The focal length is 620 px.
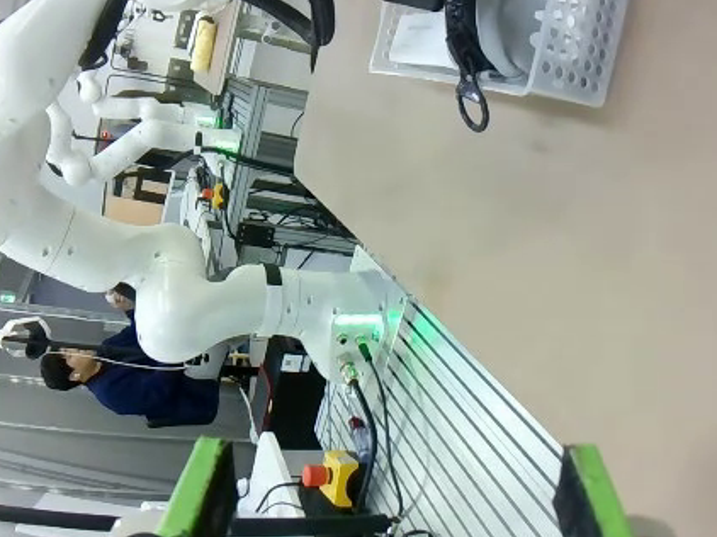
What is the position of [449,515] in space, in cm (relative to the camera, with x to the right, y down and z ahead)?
(11.9, 32.3, 75.3)

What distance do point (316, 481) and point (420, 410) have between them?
280 millimetres

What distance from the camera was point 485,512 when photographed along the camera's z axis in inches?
26.82

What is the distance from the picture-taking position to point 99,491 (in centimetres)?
318.7

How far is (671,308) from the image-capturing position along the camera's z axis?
330mm

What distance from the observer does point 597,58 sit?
385 mm

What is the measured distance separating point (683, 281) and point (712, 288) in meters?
0.022

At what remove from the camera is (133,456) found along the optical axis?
3.488 metres

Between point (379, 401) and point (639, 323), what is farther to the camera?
point (379, 401)

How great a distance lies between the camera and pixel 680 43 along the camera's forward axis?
333 millimetres

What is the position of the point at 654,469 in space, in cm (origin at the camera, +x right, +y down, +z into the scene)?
(17.7, 12.0, 32.4)

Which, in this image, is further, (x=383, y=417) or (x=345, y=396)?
(x=345, y=396)

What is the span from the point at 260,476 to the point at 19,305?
3.489 meters

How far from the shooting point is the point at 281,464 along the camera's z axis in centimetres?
130.8

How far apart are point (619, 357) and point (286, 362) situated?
192.0 cm

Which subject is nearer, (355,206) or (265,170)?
(355,206)

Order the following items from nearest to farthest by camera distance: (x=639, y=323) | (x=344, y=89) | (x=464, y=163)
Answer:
(x=639, y=323) → (x=464, y=163) → (x=344, y=89)

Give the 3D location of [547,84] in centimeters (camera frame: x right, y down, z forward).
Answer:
(12.3, -11.9, 37.4)

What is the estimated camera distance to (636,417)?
34.4 centimetres

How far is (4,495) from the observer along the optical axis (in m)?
2.888

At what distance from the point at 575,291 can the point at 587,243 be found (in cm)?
3.5

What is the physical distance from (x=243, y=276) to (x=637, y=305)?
706mm

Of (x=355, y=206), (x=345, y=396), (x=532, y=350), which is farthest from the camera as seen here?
(x=345, y=396)
